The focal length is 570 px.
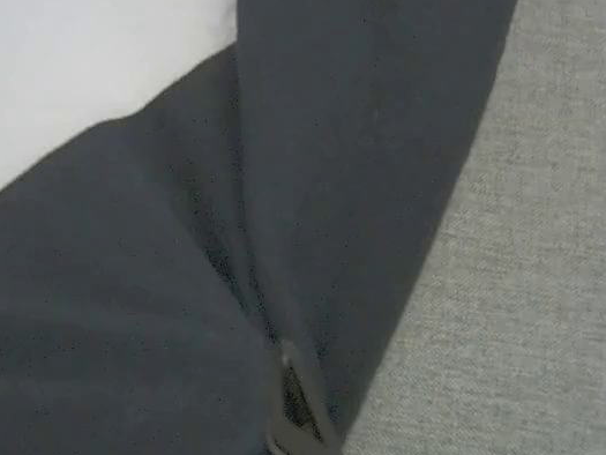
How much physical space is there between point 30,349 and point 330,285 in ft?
0.247

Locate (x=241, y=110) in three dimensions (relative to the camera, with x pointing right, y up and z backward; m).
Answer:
(-0.016, 0.031, -0.155)

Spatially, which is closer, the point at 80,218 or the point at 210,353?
the point at 210,353

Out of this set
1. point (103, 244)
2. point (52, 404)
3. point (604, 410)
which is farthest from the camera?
point (604, 410)

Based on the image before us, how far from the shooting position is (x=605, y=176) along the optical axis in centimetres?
18.1

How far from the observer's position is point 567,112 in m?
0.188

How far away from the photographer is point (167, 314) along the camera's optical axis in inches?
4.93

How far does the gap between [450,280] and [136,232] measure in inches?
3.52

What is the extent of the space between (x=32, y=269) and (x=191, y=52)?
80 mm

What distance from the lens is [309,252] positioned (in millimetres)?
149

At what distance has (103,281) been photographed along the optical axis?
131mm

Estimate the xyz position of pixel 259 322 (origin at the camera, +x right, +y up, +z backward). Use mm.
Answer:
(-10, -23, -134)

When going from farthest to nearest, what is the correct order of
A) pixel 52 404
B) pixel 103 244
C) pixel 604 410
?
pixel 604 410
pixel 103 244
pixel 52 404

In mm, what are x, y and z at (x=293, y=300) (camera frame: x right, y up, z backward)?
(-2, -18, -141)

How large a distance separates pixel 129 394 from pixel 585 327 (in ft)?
0.413

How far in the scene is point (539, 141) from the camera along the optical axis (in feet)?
0.604

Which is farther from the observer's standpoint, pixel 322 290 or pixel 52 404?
pixel 322 290

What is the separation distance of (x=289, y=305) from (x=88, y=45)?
0.103m

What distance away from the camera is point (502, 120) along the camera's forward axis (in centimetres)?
18.6

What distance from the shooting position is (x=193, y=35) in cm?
17.6

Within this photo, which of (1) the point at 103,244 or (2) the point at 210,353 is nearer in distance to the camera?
(2) the point at 210,353

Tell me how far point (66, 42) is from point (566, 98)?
15.4 cm

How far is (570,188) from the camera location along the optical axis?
0.179 metres
